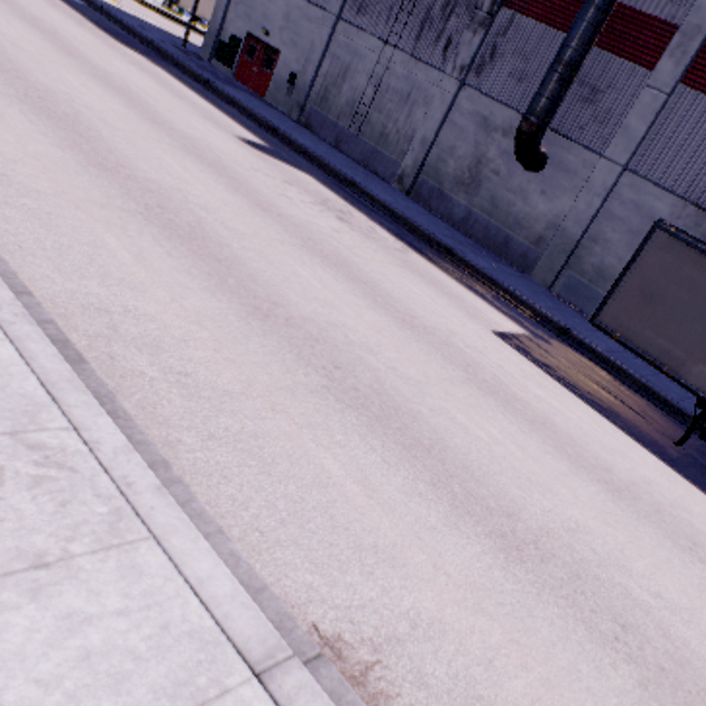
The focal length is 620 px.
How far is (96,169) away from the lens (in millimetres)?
11944

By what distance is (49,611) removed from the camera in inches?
141

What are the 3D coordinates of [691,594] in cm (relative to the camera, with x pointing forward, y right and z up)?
(760, 453, -323)

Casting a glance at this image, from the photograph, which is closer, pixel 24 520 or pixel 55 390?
pixel 24 520

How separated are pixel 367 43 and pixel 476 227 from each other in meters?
10.4

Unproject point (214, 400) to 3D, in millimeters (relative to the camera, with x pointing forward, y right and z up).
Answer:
(6820, -1455, -545)

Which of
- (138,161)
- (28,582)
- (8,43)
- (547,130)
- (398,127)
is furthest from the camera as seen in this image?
(398,127)

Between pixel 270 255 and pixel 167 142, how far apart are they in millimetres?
6089

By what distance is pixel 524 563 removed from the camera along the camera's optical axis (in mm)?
6566

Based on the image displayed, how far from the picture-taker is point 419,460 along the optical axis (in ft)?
25.0

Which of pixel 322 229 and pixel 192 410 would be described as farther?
pixel 322 229

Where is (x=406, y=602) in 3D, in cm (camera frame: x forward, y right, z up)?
(523, 48, -220)

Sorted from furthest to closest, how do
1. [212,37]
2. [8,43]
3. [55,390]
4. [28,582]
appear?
[212,37] → [8,43] → [55,390] → [28,582]

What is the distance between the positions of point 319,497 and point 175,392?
188 cm

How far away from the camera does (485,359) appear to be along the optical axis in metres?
12.7

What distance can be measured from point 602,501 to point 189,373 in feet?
20.5

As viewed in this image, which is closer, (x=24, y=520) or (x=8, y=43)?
(x=24, y=520)

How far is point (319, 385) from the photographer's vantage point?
8251 mm

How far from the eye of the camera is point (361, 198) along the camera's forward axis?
22965mm

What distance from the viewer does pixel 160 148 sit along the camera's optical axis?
51.0 feet

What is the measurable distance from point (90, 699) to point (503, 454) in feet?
22.0

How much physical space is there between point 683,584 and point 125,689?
24.1 feet

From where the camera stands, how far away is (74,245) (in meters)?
8.73
